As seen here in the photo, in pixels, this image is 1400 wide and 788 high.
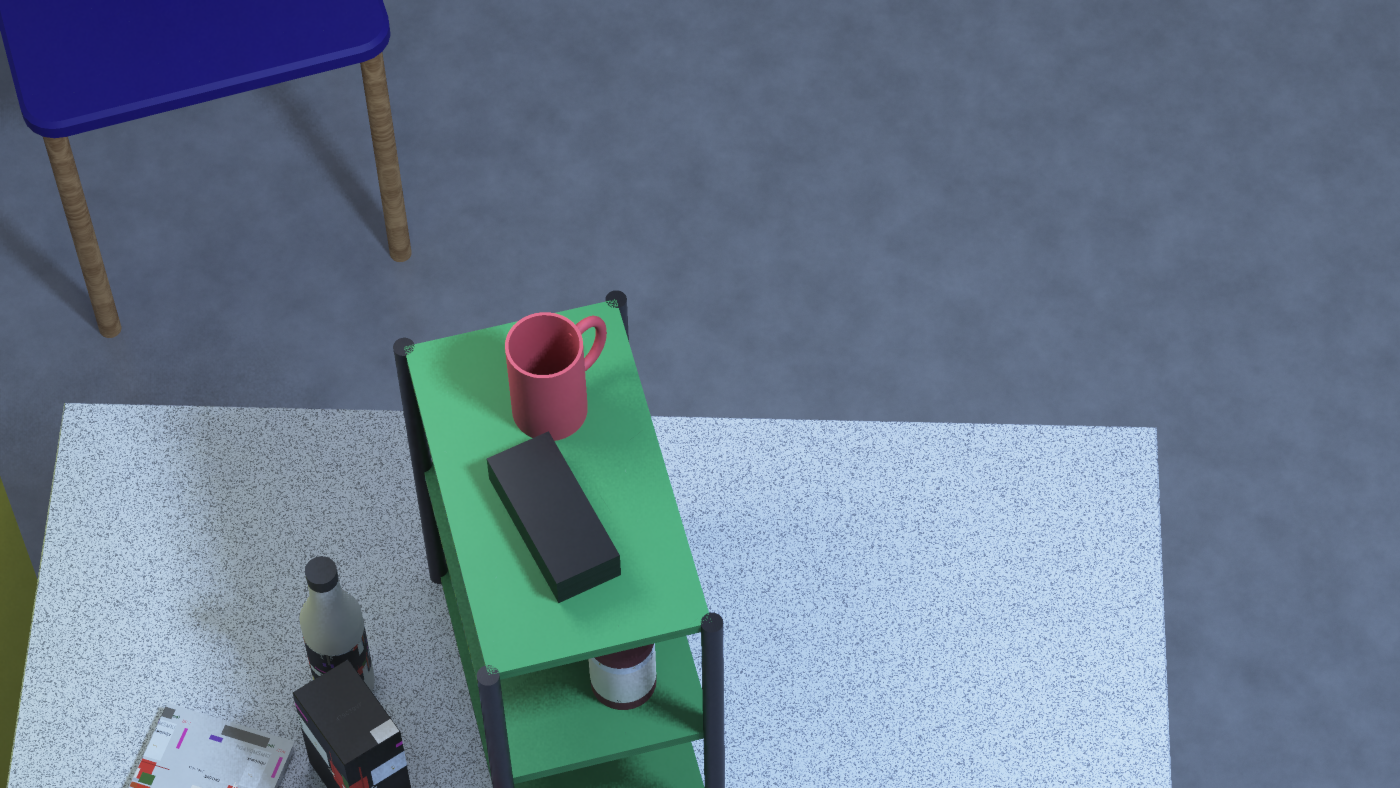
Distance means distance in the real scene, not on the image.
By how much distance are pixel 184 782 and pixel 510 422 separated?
21.98 inches

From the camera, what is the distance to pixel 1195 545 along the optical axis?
424.6 centimetres

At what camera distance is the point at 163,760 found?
3.416 metres

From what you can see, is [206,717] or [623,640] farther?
[206,717]

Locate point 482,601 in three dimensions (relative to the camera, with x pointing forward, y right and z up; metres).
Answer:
(3.032, -0.189, -0.180)

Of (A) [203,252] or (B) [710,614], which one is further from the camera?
(A) [203,252]

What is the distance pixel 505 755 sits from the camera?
3.113 meters

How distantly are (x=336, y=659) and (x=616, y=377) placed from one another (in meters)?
0.445

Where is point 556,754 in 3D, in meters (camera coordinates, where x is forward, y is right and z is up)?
(3.186, -0.131, -0.329)

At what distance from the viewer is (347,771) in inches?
128.84

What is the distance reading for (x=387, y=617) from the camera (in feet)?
11.530

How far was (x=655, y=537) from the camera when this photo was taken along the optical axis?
10.051 feet

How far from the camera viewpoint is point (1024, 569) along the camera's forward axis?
11.598 feet

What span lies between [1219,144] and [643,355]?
0.814m

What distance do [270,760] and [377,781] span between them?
14.3cm

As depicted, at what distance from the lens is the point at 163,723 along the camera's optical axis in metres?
3.437

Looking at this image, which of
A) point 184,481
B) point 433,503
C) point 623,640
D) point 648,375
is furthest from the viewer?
point 648,375
